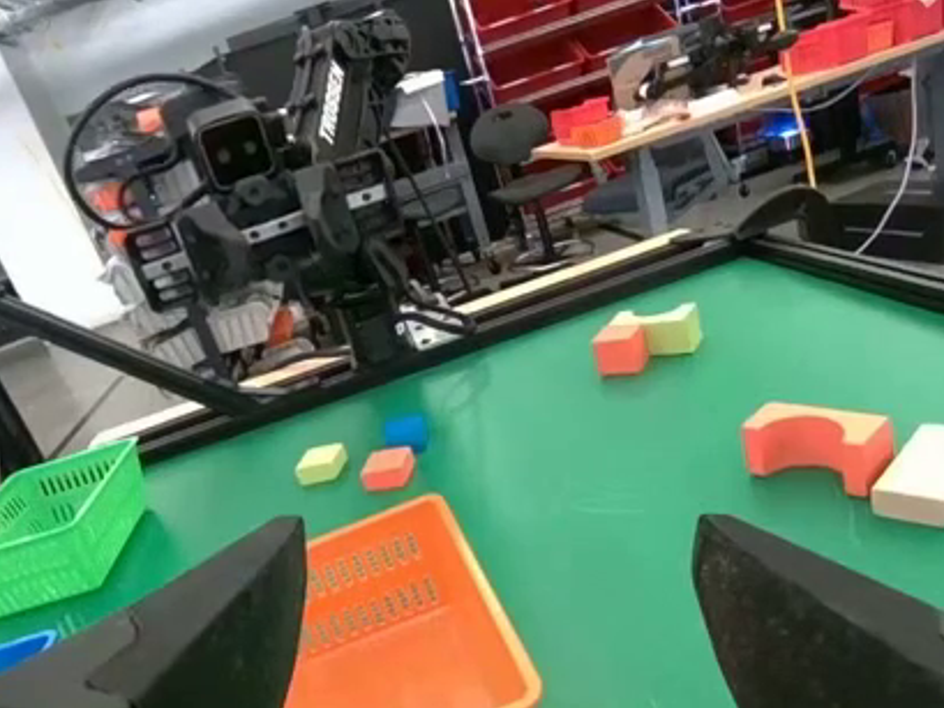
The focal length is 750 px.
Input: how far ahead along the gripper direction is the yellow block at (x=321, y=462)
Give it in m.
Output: Something like 0.400 m.
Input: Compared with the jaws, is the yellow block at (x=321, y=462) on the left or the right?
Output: From what I can see, left.
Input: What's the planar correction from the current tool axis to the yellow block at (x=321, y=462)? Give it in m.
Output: It's 0.085 m to the left and 0.168 m down in the gripper's frame.
